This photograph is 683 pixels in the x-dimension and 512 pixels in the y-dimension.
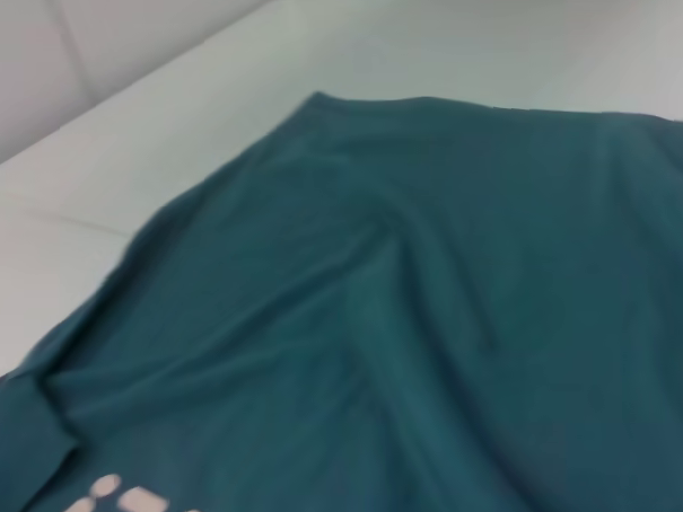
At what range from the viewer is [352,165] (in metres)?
0.585

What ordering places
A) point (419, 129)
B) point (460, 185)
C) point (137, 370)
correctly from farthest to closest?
point (419, 129) > point (460, 185) > point (137, 370)

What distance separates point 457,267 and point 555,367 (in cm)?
10.7

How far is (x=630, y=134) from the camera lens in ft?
1.722

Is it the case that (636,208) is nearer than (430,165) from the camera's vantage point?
Yes

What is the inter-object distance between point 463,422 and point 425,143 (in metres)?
0.308

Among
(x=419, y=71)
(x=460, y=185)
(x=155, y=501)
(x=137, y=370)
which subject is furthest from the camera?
(x=419, y=71)

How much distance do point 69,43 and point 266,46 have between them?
245mm

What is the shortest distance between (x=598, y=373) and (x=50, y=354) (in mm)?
339

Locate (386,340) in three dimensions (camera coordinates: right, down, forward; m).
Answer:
(0.026, 0.049, 0.397)

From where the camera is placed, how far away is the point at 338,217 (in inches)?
20.88

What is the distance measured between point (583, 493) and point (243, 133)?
20.51 inches

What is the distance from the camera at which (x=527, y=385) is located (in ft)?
1.155

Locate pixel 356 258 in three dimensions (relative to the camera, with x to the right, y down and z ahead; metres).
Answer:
(0.010, 0.002, 0.480)

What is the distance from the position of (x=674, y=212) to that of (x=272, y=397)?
0.273m

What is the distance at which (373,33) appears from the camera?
876 mm

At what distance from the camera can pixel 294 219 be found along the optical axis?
545mm

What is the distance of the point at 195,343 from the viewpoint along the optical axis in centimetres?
44.4

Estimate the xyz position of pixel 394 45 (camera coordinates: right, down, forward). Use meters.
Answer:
(0.063, -0.251, 0.819)

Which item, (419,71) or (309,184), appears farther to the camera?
(419,71)

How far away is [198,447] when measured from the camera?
0.373m

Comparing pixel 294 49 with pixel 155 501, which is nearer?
pixel 155 501

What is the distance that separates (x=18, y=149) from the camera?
0.855 meters
